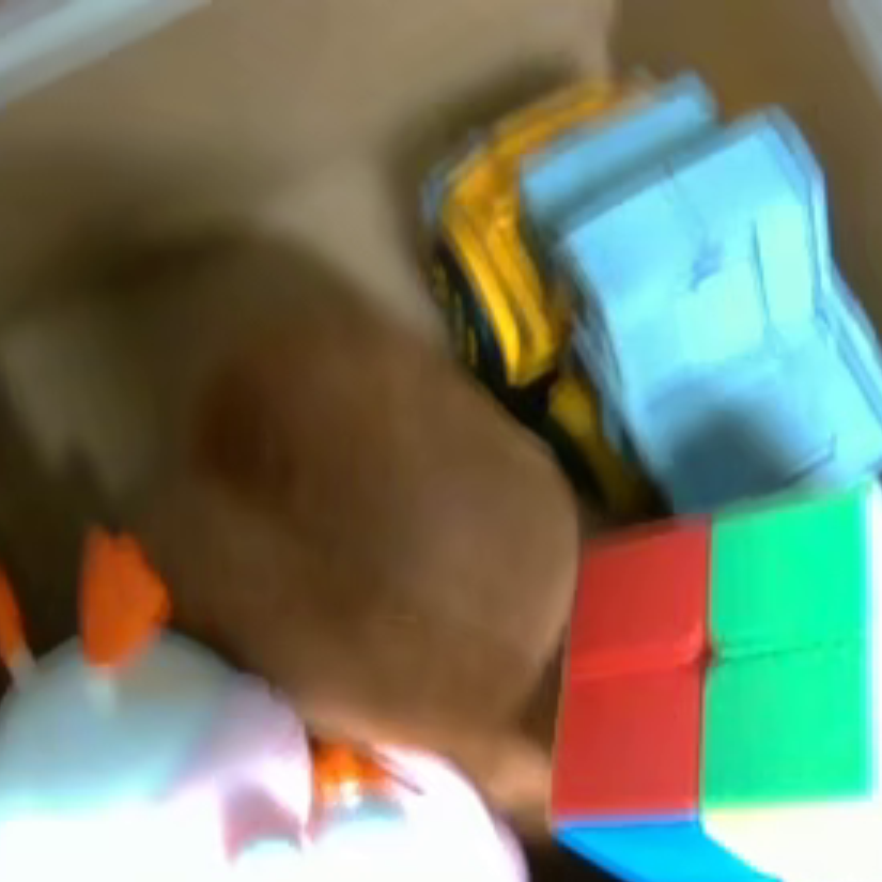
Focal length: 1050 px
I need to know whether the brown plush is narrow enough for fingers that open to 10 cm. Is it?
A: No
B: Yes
B

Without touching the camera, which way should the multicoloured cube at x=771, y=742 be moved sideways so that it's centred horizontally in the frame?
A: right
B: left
B

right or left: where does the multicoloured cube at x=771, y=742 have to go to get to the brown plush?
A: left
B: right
A

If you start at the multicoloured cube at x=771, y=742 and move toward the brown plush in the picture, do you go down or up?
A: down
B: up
B

